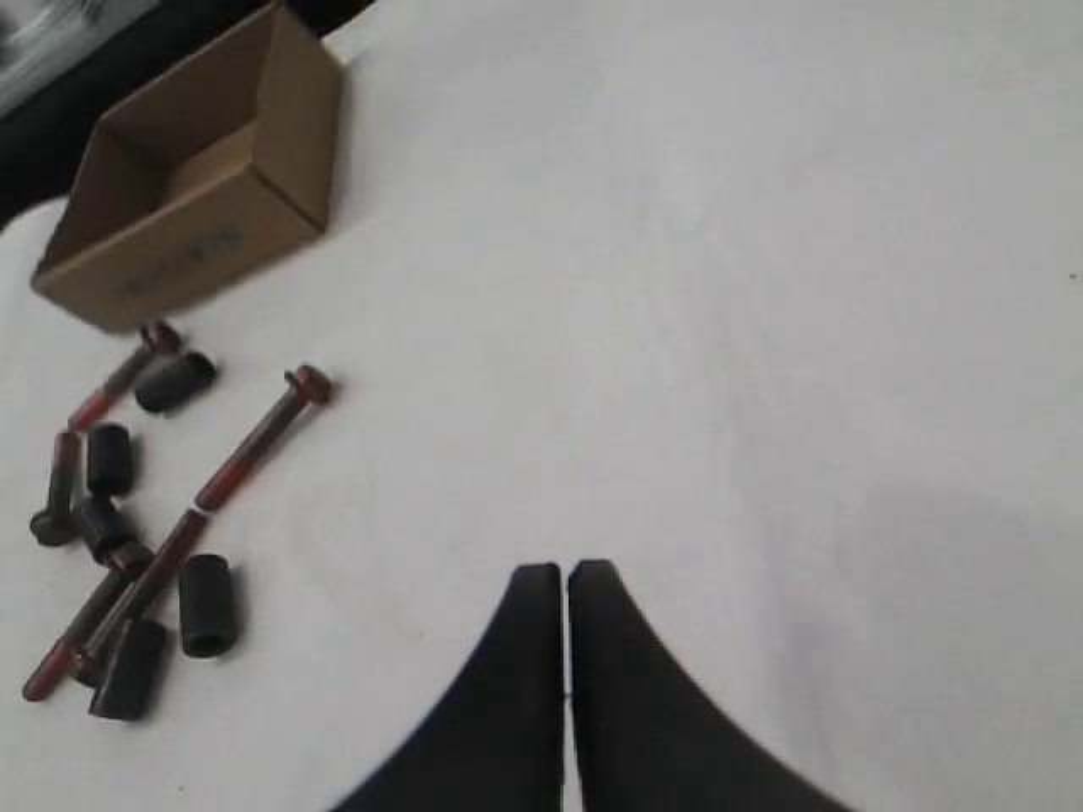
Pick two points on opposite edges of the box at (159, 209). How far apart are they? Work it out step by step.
Physical span ≈ 18.5 cm
Edges: (36, 292), (341, 87)
Apparent span = √((341 − 36)² + (292 − 87)²) = 367 px
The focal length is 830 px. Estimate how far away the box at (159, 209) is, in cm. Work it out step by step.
Depth = focal length × physical span ÷ apparent span = 830 × 18.5 ÷ 367 = 41.8 cm
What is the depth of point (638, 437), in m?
0.237
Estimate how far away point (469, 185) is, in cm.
34.8
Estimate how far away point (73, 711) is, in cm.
31.5
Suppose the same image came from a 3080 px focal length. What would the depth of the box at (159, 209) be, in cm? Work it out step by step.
Depth = focal length × physical span ÷ apparent span = 3080 × 18.5 ÷ 367 = 155.3 cm
